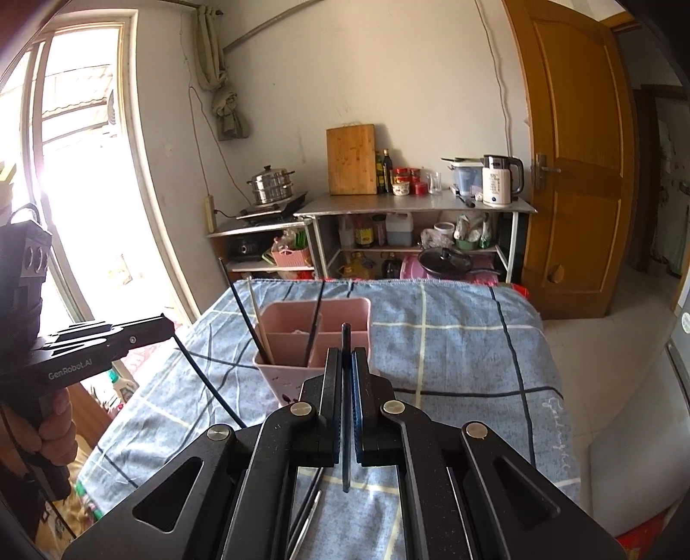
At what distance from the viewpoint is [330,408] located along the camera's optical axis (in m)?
0.082

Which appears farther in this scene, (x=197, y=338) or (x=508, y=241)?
(x=508, y=241)

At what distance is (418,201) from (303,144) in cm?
86.3

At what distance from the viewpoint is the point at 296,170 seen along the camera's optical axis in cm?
164.8

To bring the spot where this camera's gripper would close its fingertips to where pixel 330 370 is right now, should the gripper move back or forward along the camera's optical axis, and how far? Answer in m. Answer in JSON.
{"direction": "back", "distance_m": 0.028}

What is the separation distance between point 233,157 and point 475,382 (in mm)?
1942

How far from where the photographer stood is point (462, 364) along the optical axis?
38.0 centimetres

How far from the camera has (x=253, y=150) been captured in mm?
1632

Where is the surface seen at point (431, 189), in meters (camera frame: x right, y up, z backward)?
(0.499, 0.567, -1.370)

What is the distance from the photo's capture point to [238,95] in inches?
55.56

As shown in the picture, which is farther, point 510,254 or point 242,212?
point 242,212

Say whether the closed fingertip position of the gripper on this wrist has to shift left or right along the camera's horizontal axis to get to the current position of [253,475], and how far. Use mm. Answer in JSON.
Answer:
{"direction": "left", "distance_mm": 23}

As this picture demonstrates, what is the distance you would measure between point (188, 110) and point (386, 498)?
191.3 cm

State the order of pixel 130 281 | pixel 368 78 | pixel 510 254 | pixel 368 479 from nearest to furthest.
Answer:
pixel 368 479, pixel 510 254, pixel 368 78, pixel 130 281

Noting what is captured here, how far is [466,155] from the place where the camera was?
1.303 metres

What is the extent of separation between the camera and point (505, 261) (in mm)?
1228

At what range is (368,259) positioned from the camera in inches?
68.51

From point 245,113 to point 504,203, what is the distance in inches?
68.26

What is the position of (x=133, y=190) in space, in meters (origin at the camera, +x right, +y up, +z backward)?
(-1.194, 0.565, -1.085)

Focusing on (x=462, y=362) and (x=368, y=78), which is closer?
(x=462, y=362)

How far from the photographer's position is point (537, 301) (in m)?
1.272

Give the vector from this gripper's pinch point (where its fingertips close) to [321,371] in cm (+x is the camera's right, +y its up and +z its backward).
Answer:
(-2.5, -5.7, -16.4)

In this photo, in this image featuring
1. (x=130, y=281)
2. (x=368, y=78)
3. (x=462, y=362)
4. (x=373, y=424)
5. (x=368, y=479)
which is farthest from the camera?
(x=130, y=281)

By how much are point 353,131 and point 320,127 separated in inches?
9.20

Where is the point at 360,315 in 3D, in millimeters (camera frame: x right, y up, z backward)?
(23, -35, -352)

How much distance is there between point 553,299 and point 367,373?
1.690 m

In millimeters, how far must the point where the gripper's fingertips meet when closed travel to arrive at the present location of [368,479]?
229
